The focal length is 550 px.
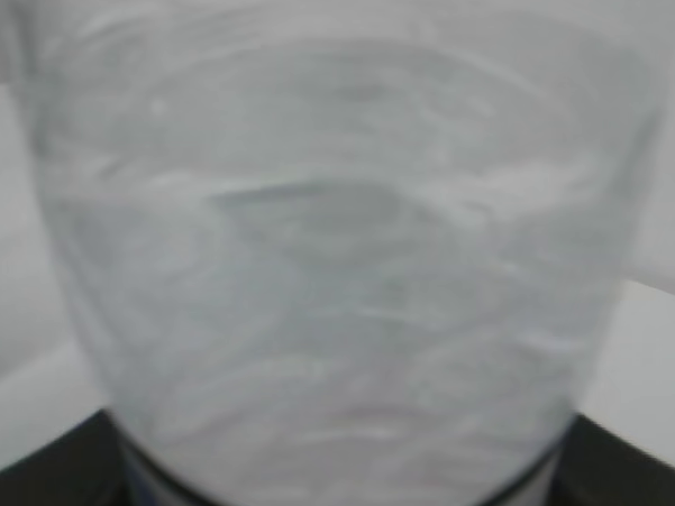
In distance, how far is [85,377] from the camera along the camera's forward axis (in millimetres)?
347

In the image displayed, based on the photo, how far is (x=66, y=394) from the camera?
0.34 metres

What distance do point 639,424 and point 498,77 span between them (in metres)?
0.23

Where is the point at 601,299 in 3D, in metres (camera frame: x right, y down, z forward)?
(0.187, 0.032, 0.397)

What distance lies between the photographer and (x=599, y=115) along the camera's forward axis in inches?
14.90

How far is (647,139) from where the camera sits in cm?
38.2

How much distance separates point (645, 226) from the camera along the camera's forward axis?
0.41m

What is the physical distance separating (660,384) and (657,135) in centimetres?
16.6

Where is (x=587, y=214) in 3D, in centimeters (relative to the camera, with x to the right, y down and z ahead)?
(17.8, -2.7, 39.4)

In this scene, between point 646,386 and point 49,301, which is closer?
point 646,386

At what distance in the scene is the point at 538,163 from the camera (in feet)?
1.25

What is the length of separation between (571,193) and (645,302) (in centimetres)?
9.9

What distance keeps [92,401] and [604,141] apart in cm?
37.3

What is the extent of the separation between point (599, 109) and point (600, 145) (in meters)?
0.03

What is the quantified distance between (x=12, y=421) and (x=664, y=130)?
1.470ft

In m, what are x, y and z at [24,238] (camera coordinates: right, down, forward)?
(-0.274, -0.013, 0.484)

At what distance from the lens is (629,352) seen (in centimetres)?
36.2

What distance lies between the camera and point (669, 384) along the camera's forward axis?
0.34 metres

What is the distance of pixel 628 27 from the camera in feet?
1.16

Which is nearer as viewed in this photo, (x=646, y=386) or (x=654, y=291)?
(x=646, y=386)
